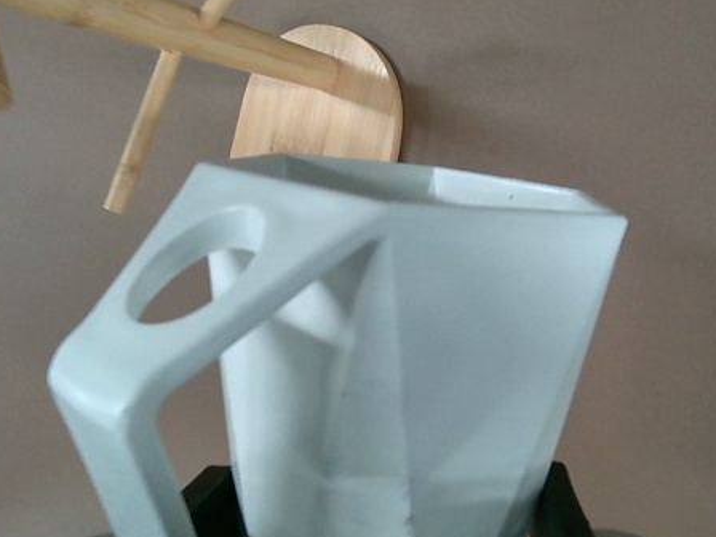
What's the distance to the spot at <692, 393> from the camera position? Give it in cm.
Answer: 35.2
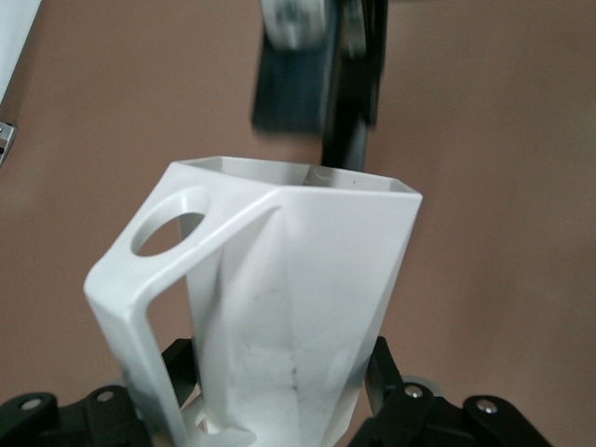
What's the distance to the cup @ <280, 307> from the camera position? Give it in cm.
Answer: 10.6
